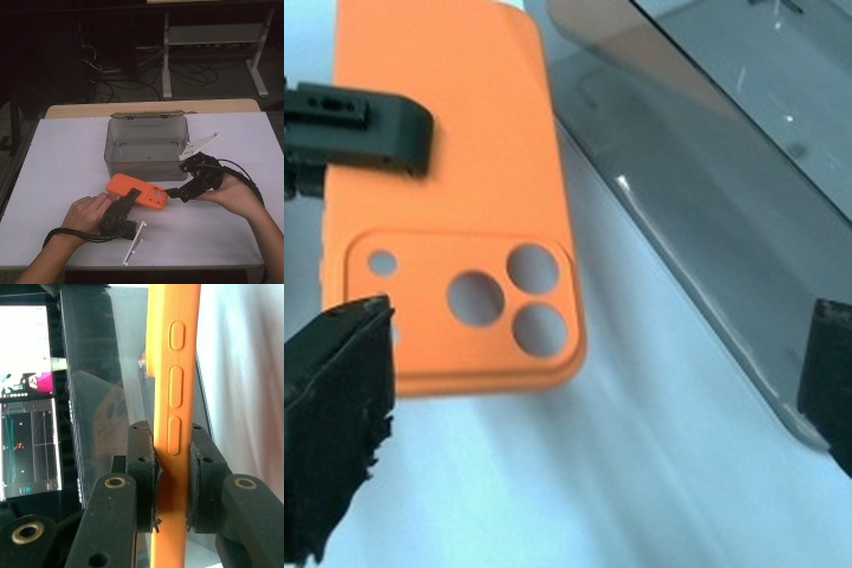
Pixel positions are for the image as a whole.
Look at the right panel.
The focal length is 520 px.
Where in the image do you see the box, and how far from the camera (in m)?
(779,178), 0.227 m

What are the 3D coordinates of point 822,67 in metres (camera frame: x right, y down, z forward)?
(0.122, -0.105, 0.252)

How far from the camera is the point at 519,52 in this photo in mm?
184

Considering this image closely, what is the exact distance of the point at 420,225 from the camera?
0.489 feet

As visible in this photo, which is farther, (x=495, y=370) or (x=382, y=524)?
(x=382, y=524)

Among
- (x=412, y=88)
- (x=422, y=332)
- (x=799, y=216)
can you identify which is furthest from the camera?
(x=799, y=216)

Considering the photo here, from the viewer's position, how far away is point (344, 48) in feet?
0.554

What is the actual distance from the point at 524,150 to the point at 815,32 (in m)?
0.187

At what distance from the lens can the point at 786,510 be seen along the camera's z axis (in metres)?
0.174

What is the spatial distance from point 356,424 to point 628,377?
0.453 ft

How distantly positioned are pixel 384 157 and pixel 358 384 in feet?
0.309

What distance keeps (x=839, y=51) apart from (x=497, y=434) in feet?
0.793

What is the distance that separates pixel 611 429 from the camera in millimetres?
188

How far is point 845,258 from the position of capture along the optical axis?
21.0 centimetres

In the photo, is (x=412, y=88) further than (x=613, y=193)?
No

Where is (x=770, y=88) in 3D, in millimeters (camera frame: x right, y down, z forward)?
(96, -93, 249)

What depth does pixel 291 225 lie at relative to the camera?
235mm

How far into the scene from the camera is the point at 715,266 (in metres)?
0.212
